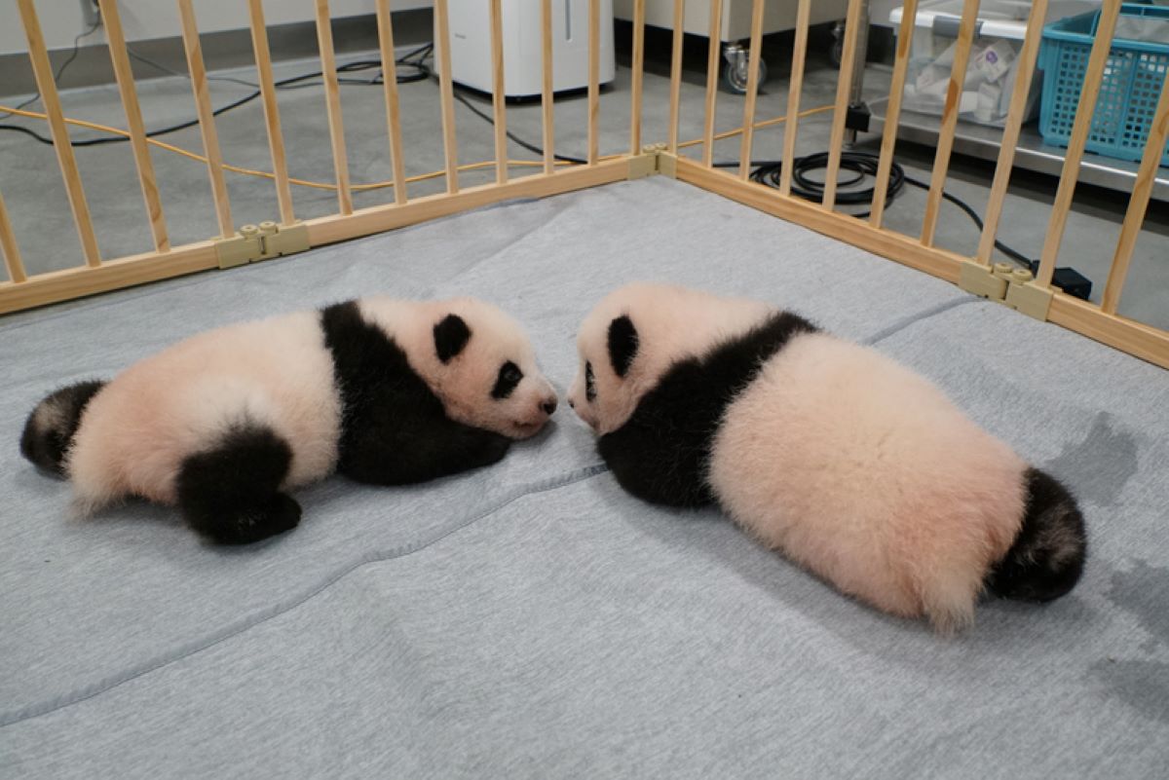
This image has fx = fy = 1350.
The estimated width of the panda cub near x=297, y=410 is 16.8 centimetres.
From where the picture was taken, the panda cub near x=297, y=410 is about 106.8 centimetres away.
